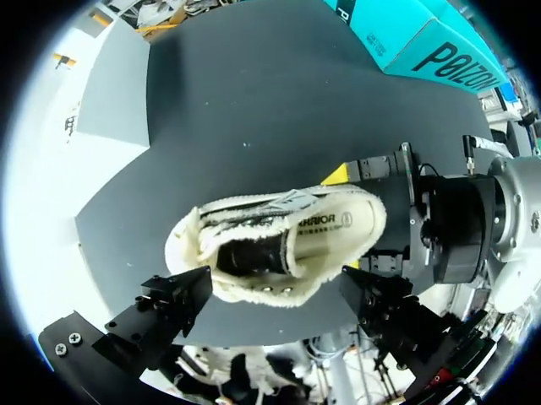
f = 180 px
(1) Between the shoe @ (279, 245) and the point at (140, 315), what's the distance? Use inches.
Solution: 4.4 inches
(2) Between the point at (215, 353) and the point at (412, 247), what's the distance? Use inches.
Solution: 68.4 inches
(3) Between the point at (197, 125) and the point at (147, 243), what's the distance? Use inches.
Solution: 8.0 inches
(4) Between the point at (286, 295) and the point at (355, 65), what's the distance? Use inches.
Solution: 12.4 inches
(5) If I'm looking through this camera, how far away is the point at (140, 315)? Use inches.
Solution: 1.8 inches
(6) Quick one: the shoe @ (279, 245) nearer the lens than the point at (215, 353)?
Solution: Yes
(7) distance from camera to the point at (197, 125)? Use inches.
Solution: 8.3 inches
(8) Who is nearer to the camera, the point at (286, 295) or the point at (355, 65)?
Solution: The point at (286, 295)
